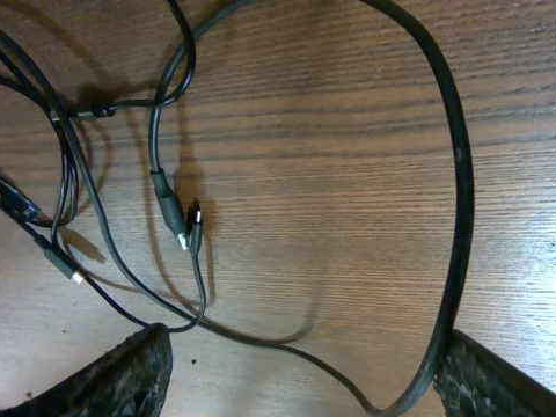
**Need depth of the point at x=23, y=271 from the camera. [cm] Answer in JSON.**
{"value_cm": 30.7}

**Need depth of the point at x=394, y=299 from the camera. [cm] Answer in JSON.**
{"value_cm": 19.4}

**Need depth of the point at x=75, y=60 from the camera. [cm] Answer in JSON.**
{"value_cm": 18.9}

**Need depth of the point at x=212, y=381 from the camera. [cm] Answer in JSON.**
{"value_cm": 29.6}

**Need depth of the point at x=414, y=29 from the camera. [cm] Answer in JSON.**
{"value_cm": 13.0}

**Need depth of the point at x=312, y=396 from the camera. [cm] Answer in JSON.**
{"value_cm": 26.2}

